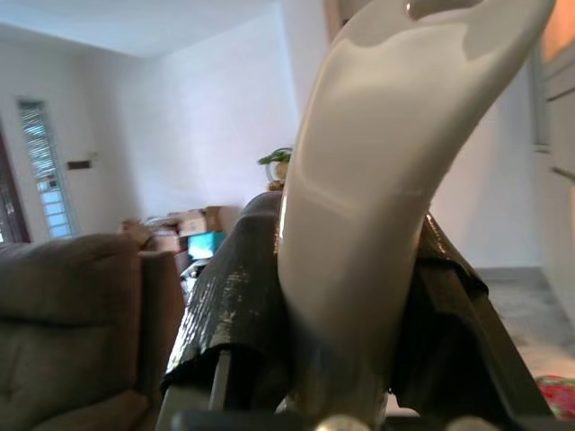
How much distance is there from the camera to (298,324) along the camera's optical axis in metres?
0.065

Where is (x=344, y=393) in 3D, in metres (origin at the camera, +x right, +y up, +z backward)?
(0.010, -0.033, -0.067)

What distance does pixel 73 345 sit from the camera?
3.124 feet

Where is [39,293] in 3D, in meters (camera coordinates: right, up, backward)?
(-0.687, -0.222, -1.007)

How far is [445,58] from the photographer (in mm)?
73

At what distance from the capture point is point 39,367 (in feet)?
3.184

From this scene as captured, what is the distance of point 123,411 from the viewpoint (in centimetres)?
92.4

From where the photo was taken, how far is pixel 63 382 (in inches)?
36.78

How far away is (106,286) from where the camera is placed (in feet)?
3.167

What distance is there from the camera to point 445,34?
2.87 inches

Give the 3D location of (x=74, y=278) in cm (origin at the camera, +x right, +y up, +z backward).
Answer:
(-56.6, -17.5, -96.5)

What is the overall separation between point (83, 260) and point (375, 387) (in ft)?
3.504

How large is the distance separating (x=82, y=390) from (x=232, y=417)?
3.509ft

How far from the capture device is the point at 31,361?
3.253 ft

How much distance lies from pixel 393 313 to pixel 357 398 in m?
0.017

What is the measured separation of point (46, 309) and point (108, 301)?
190mm
